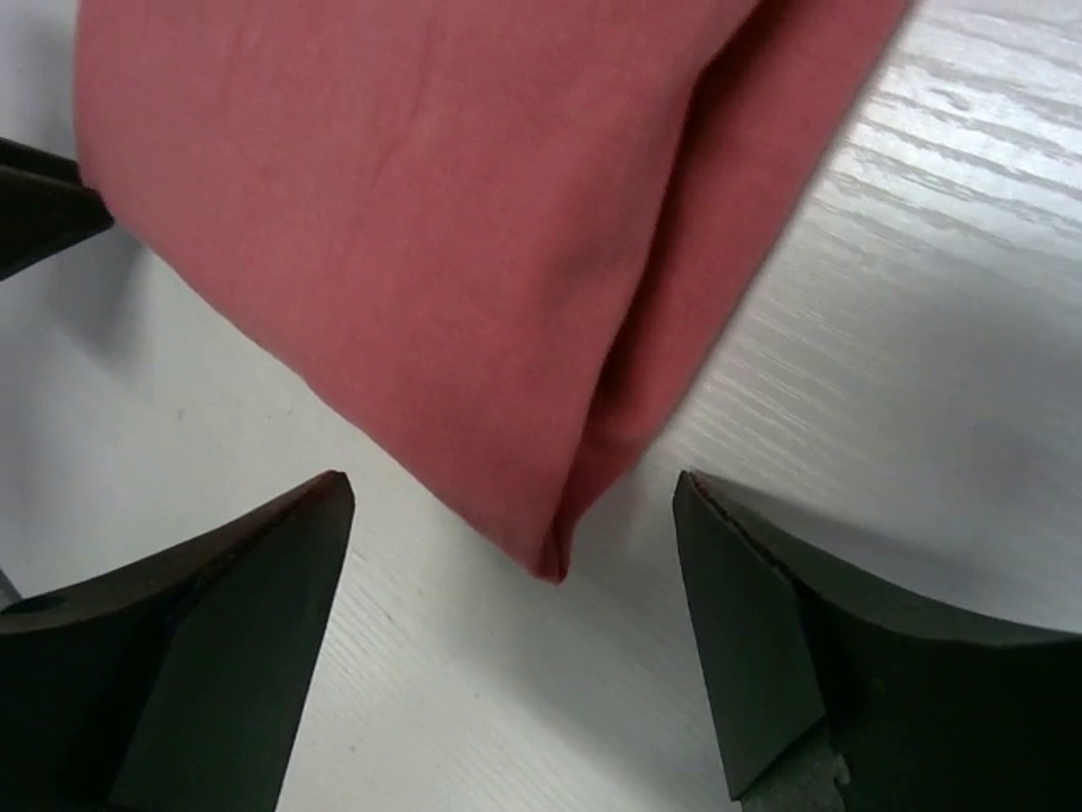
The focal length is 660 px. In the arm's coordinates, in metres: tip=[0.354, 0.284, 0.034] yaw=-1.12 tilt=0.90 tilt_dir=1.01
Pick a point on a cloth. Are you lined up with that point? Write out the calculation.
Cloth: at (494, 215)
Going straight down, the gripper lands at: (521, 486)
Error right in the image ≈ -0.007 m
Error up in the image ≈ 0.060 m
Image right, in the arm's axes = (cos(yaw), sin(yaw)) = (cos(-1.12), sin(-1.12)) = (0.436, -0.900)
Image up, in the arm's axes = (-sin(yaw), cos(yaw)) = (0.900, 0.436)
Move = error right × image right + error up × image up = -0.007 × (0.436, -0.900) + 0.060 × (0.900, 0.436) = (0.051, 0.032) m
Goal = tip + move = (0.354, 0.284) + (0.051, 0.032) = (0.405, 0.316) m
Distance to move = √(0.051² + 0.032²) = 0.060 m
Lined up (within 0.02 m)? 0.060 ≥ 0.02, so no
